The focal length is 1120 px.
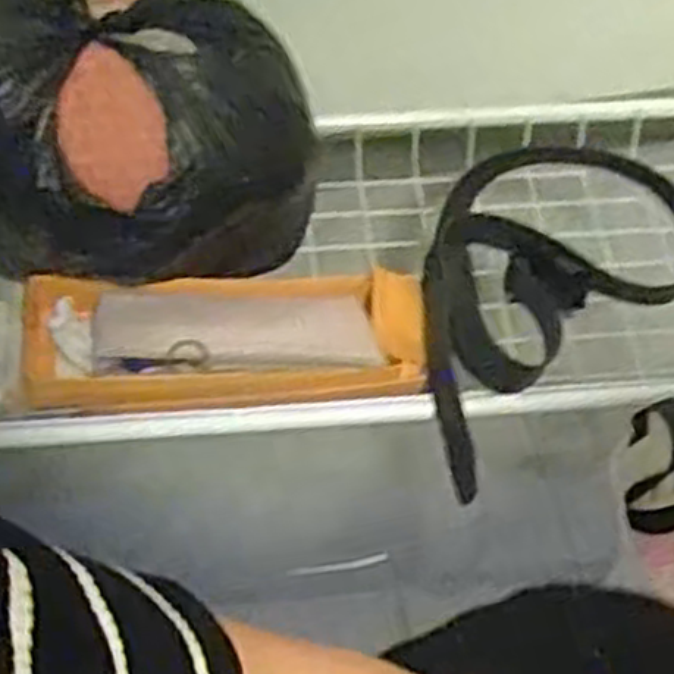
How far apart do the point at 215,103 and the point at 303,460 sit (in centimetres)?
36.1

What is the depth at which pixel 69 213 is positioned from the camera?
74.6cm

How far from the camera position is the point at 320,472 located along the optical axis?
0.991 m

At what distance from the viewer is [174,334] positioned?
79.4 centimetres

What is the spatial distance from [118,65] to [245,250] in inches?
6.70

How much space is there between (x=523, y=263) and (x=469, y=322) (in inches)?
4.19

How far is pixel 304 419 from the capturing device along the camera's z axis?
81.8 cm

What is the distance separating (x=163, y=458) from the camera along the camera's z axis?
3.207 feet

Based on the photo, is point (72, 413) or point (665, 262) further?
point (665, 262)

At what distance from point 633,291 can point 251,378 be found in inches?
13.36

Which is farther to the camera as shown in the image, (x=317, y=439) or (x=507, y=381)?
(x=317, y=439)

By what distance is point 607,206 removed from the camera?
985 mm

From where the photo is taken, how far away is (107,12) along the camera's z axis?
74.9cm

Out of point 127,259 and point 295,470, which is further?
point 295,470

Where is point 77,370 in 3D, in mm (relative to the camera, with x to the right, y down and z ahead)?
(-187, 24, 806)

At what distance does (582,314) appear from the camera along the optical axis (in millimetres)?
921

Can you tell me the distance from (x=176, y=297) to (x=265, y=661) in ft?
1.571

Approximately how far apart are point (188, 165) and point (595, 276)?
1.221 feet

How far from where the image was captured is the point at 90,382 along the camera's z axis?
79.9 cm

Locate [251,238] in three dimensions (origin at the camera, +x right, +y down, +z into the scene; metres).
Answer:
(-0.063, -0.073, 0.827)

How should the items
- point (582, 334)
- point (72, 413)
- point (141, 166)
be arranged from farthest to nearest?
point (582, 334), point (72, 413), point (141, 166)

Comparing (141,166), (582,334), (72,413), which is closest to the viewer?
(141,166)

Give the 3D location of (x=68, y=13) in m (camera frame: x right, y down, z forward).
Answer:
(-0.178, -0.213, 0.745)
